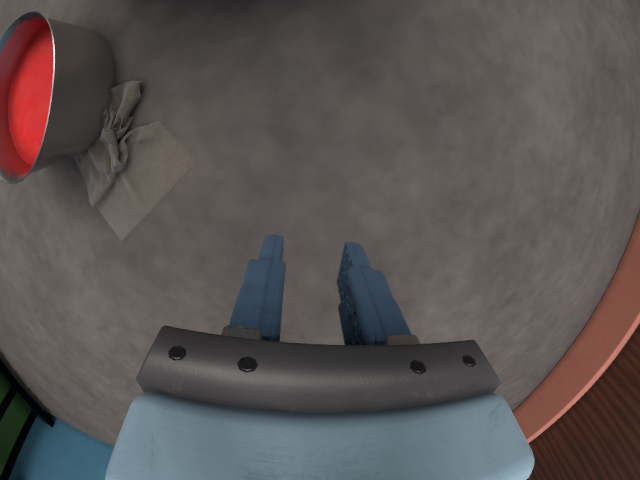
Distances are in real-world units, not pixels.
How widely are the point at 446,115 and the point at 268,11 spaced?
32.2cm

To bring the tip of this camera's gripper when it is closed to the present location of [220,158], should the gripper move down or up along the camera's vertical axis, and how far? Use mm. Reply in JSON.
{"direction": "up", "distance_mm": 137}

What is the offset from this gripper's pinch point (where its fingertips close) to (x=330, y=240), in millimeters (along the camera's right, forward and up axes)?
(23, 295, 11)

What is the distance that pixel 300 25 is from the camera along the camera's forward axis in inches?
11.56

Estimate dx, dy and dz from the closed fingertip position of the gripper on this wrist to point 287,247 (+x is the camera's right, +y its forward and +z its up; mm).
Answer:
(-51, 296, -1)

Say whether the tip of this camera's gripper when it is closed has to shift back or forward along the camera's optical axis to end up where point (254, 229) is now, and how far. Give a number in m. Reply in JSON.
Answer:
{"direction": "forward", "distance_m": 0.277}

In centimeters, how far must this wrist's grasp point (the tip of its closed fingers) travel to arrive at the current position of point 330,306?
37.9

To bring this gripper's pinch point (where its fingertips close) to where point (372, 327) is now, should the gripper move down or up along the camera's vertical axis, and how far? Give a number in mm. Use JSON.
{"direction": "down", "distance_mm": 19}

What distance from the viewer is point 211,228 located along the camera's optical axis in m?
0.42

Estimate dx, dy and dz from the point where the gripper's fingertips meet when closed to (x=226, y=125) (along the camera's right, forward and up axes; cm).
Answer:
(-13.5, 20.0, 18.3)

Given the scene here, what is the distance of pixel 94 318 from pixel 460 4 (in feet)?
3.50

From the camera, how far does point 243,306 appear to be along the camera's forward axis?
87 mm

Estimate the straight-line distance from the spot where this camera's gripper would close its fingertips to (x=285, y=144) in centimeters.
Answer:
27.3

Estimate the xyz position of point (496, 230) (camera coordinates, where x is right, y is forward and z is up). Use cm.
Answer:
(36.7, 46.3, 2.0)

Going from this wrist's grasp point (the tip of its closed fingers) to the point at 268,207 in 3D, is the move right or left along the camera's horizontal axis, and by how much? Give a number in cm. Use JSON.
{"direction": "left", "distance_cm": 7.8}

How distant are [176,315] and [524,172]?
0.80 m

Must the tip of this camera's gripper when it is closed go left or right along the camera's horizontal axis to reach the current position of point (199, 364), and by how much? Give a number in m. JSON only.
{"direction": "left", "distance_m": 0.023}

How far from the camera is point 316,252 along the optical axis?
0.46 metres

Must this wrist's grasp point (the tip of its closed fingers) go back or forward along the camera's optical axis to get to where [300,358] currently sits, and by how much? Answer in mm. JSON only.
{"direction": "back", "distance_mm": 93}

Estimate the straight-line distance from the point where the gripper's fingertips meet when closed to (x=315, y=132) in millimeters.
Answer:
275
